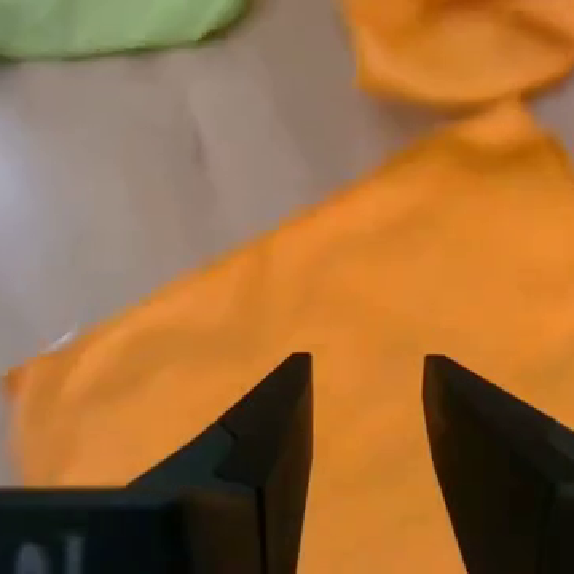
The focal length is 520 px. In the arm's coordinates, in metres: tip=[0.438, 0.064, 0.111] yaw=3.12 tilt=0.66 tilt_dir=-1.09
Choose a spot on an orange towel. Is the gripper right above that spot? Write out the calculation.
Orange towel: at (459, 260)
Going straight down, the gripper lands at: (454, 386)
Error right in the picture ~ 0.005 m
Error up in the picture ~ 0.052 m
Picture right, in the arm's axes = (cos(yaw), sin(yaw)) = (cos(3.12), sin(3.12)) = (-1.000, 0.022)
Picture up, in the arm's axes = (-sin(yaw), cos(yaw)) = (-0.022, -1.000)
Move = error right * picture right + error up * picture up = 0.005 * (-1.000, 0.022) + 0.052 * (-0.022, -1.000) = (-0.006, -0.052) m
Target = tip + move = (0.438, 0.064) + (-0.006, -0.052) = (0.432, 0.012) m
Length of the move = sqrt((-0.006)**2 + (-0.052)**2) = 0.052 m
Lined up (within 0.02 m)? 0.052 >= 0.02, so no
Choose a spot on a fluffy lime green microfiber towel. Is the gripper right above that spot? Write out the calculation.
Fluffy lime green microfiber towel: at (13, 29)
Going straight down, the gripper lands at: (454, 386)
Error right in the picture ~ -0.250 m
Error up in the picture ~ 0.216 m
Picture right, in the arm's axes = (cos(yaw), sin(yaw)) = (cos(3.12), sin(3.12)) = (-1.000, 0.022)
Picture up, in the arm's axes = (-sin(yaw), cos(yaw)) = (-0.022, -1.000)
Move = error right * picture right + error up * picture up = -0.250 * (-1.000, 0.022) + 0.216 * (-0.022, -1.000) = (0.245, -0.222) m
Target = tip + move = (0.438, 0.064) + (0.245, -0.222) = (0.683, -0.158) m
Length of the move = sqrt(0.245**2 + (-0.222)**2) = 0.331 m
Lined up (within 0.02 m)? 0.331 >= 0.02, so no
